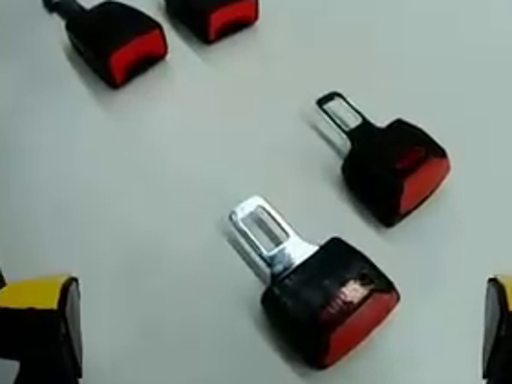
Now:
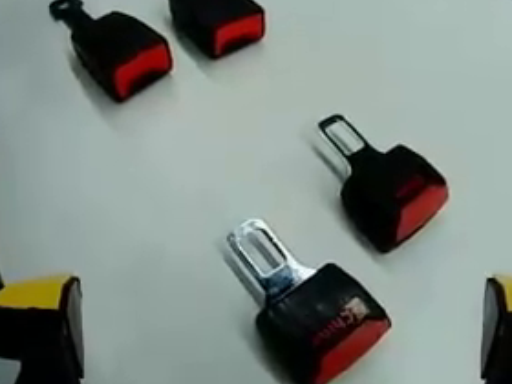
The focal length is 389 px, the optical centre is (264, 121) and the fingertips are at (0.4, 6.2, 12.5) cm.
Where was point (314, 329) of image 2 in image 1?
[321, 304]
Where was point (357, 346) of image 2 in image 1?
[366, 322]
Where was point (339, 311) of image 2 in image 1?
[346, 286]
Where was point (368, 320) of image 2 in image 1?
[376, 294]
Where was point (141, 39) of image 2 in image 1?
[136, 25]
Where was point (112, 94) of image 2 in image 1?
[108, 80]
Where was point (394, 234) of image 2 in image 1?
[397, 207]
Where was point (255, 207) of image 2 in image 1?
[254, 185]
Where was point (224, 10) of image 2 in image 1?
out of view
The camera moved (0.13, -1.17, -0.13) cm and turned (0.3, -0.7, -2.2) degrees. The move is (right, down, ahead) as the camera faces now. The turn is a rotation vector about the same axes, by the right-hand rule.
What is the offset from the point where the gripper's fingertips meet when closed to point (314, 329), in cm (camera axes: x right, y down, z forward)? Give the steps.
Match in image 1: (321, 304)
Lens distortion: too large to triangulate
Depth by eye: about 15.4 cm
Right of the camera: about 2.2 cm
Down from the camera: about 9.2 cm
Offset = (right, down, depth) - fingertips = (2.2, 9.2, 15.4) - (0.4, 6.2, 12.5) = (1.8, 3.0, 2.9) cm
Is that point where the fingertips would close? no
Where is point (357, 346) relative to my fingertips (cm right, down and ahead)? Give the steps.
Match in image 1: (366, 322)
Lens distortion: too large to triangulate
Depth by eye: about 15.5 cm
Right of the camera: about 4.3 cm
Down from the camera: about 10.5 cm
Offset = (right, down, depth) - fingertips = (4.3, 10.5, 15.5) - (0.4, 6.2, 12.5) = (3.9, 4.3, 3.0) cm
Is that point where the fingertips would close? no
